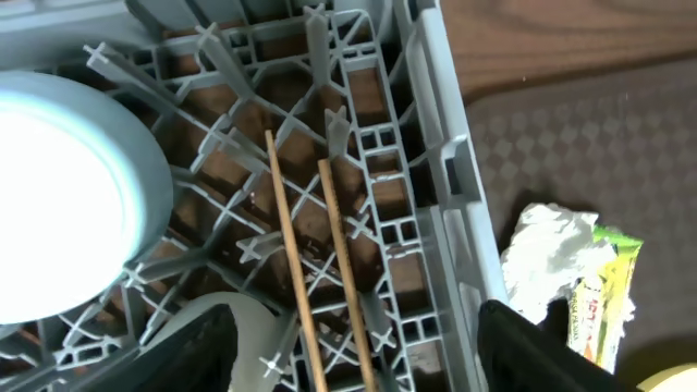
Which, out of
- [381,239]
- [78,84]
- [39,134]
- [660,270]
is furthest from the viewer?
[660,270]

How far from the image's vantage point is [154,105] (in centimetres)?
22.5

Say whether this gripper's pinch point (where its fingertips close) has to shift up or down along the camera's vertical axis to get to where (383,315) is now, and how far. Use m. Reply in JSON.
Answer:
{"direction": "down", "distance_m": 0.043}

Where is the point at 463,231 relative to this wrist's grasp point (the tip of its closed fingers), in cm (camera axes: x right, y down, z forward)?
(5.7, -1.7, 7.9)

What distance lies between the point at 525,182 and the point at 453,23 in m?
0.135

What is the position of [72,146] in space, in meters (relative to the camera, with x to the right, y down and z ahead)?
(-0.112, -0.020, 0.140)

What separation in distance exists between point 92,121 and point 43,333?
16.9 cm

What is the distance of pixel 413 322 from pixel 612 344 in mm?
133

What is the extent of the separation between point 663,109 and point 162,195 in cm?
36.1

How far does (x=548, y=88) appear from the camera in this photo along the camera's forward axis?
0.271 m

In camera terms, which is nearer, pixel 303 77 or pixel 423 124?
pixel 423 124

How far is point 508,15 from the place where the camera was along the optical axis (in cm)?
27.6

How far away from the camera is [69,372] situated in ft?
0.748

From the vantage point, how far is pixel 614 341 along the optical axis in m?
0.235

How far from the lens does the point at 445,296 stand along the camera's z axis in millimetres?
214

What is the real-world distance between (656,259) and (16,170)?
388 millimetres

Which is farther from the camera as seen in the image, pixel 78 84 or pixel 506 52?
pixel 506 52

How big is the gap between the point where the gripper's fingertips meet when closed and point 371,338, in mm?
155

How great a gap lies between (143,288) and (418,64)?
0.731 feet

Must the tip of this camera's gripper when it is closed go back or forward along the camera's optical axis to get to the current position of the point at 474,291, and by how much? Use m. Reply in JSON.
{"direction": "forward", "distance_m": 0.082}

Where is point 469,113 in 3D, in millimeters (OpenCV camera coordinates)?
(89, -62, 265)

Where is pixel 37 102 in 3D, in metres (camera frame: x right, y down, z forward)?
(-0.125, -0.037, 0.140)

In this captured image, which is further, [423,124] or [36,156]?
[423,124]

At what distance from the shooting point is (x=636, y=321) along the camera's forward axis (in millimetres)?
261

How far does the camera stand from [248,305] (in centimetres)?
18.9

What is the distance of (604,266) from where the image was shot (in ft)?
0.738

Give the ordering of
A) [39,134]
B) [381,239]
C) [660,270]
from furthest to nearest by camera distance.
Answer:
[660,270] > [381,239] > [39,134]
